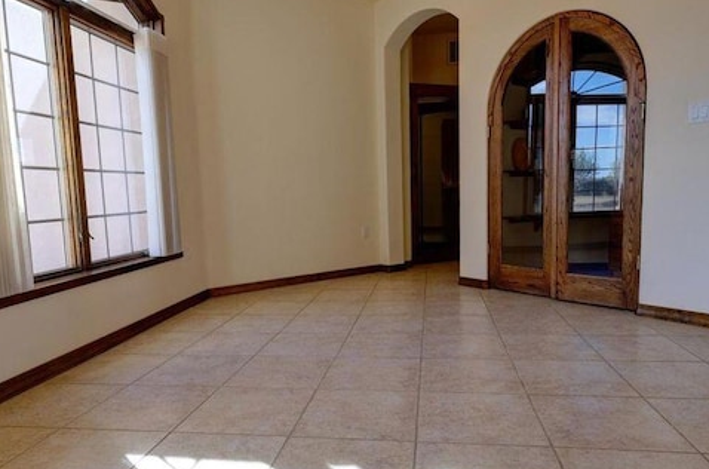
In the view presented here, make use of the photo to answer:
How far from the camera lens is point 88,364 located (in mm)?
2949

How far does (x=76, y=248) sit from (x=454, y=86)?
15.9 ft

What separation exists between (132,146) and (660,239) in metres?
3.85

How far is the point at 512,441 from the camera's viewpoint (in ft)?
6.27

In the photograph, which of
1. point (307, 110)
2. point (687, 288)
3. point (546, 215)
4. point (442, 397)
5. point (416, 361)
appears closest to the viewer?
point (442, 397)

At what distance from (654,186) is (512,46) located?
166cm

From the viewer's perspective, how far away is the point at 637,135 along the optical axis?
3.65 meters

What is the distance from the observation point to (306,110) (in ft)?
17.0

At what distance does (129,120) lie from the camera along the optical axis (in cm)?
386

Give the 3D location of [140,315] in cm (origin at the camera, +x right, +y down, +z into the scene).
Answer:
(-152, 58, 361)

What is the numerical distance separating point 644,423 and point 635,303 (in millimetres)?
1928

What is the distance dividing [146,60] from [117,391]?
235cm

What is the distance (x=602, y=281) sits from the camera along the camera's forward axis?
154 inches

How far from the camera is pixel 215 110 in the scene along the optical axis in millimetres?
4630

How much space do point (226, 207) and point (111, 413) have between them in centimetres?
268

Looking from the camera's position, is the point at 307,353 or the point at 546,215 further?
the point at 546,215

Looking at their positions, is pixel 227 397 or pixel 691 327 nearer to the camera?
pixel 227 397

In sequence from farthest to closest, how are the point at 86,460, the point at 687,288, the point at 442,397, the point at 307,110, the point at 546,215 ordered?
1. the point at 307,110
2. the point at 546,215
3. the point at 687,288
4. the point at 442,397
5. the point at 86,460

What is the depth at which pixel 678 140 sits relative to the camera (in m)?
3.42

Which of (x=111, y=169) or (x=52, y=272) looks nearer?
(x=52, y=272)

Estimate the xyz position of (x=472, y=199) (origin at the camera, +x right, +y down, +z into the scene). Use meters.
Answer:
(1.10, -0.32, 4.79)

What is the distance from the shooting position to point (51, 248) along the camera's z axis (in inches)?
120

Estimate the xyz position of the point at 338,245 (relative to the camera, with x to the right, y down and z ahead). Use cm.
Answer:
(-17, 13, 551)
